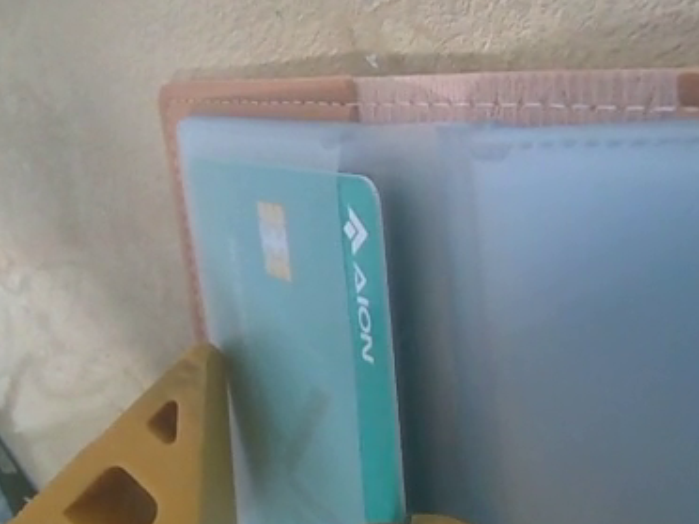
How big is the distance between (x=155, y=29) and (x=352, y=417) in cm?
8.3

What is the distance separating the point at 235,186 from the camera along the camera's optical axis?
110 mm

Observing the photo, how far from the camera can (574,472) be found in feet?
0.24

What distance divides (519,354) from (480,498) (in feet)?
0.07

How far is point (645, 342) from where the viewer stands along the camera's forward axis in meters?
0.06

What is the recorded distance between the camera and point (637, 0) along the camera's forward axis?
6.5 centimetres

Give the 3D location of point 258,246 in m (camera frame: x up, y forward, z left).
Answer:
(0.002, 0.108, 0.013)

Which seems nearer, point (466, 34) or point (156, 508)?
point (466, 34)

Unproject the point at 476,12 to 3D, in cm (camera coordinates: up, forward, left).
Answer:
(2.7, 8.0, -1.4)

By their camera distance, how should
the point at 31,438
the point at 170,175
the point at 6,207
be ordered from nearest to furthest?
the point at 170,175, the point at 6,207, the point at 31,438

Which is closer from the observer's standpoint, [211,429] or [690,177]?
[690,177]

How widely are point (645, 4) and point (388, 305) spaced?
0.137 feet

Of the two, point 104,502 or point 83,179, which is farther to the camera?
point 83,179

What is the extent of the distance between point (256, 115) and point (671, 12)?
0.07m

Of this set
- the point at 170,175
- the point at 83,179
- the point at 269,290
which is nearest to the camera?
the point at 269,290

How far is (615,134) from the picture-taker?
0.206 ft

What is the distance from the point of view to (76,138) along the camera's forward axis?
18.7 centimetres

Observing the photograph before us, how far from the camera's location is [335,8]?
0.10 metres

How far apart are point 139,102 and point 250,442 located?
0.07m

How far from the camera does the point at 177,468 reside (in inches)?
4.43

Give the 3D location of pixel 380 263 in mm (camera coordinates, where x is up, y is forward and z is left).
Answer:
(0, 85, -4)

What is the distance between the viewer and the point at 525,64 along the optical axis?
76mm
